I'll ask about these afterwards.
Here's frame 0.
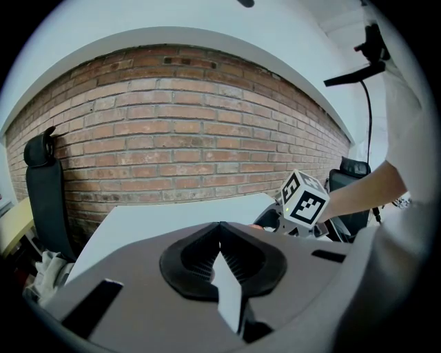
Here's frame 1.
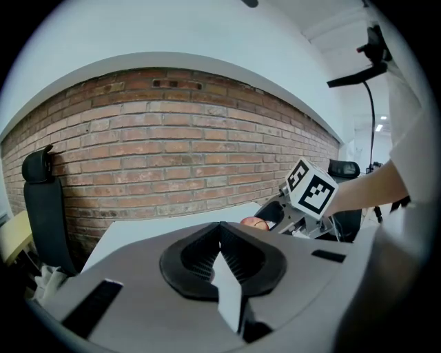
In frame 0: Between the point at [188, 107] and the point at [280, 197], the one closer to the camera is the point at [280, 197].
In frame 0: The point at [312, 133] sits 648 mm from the camera.
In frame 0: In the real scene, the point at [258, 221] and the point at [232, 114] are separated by 435 mm, point to point.
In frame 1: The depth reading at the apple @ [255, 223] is 216 mm.
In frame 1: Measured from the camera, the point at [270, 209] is 250 mm away.
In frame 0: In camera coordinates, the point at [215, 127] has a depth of 419 mm.
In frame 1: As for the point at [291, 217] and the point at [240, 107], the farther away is the point at [240, 107].
